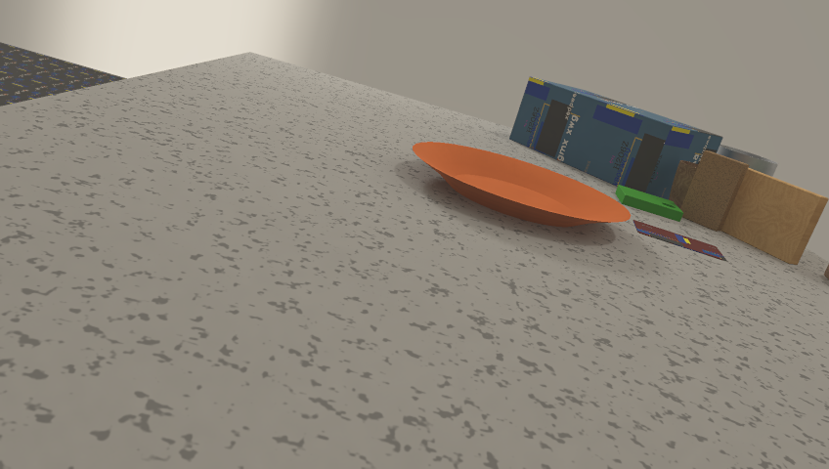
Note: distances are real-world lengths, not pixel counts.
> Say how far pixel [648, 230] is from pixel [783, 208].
17.0cm.
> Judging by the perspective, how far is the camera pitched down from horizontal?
17°.
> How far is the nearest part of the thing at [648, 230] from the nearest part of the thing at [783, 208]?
8.9cm.
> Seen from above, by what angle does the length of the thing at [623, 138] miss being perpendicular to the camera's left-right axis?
44°.
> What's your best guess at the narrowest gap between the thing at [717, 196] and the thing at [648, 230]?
9.2cm.
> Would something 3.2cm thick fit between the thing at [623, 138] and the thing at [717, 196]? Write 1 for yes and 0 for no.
1
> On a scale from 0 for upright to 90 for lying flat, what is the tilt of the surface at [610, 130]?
0°.
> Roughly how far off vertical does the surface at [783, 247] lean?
0°.
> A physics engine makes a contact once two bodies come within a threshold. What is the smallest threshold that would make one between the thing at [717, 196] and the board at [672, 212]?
0.6cm.
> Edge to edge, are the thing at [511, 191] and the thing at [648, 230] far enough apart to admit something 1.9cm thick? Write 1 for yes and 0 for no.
1
